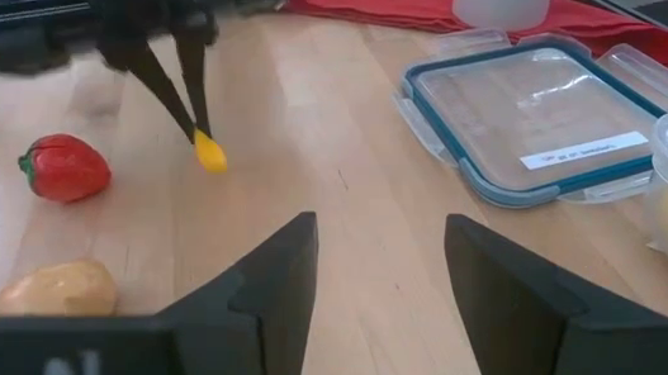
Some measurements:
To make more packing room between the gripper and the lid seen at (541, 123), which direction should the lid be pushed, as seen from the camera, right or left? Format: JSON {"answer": "right"}
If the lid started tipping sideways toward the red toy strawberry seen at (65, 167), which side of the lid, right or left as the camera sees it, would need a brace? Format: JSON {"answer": "left"}
